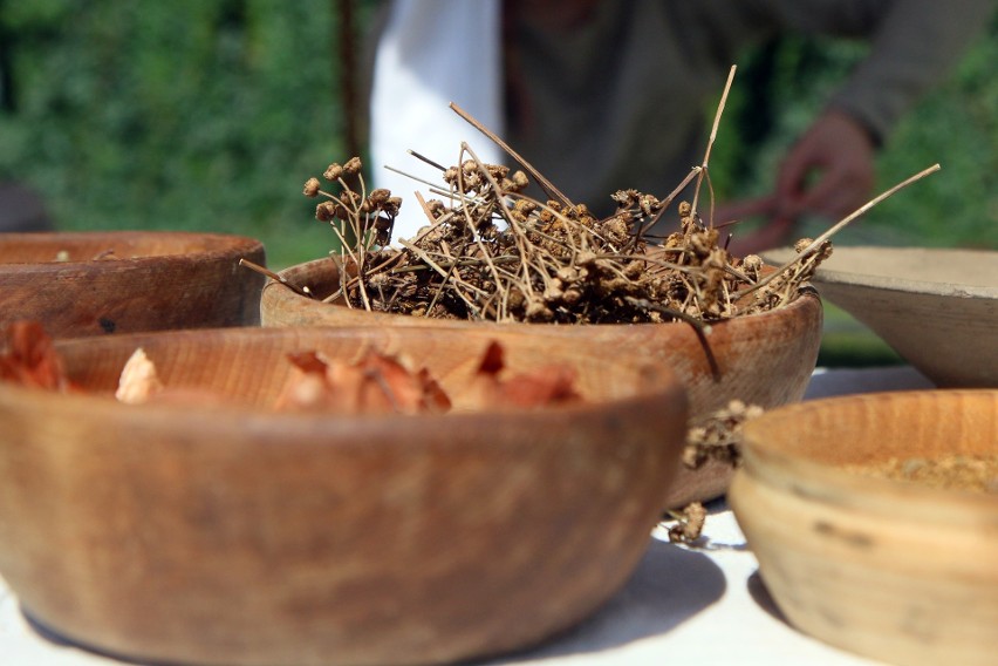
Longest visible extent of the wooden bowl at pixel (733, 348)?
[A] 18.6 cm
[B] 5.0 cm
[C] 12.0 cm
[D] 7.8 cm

A

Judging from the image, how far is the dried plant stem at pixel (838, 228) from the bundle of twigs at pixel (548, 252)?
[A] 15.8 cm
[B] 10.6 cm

B

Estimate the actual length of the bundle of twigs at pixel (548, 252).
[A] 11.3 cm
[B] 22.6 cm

B

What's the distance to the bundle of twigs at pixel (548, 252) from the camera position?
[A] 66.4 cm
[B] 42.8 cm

A

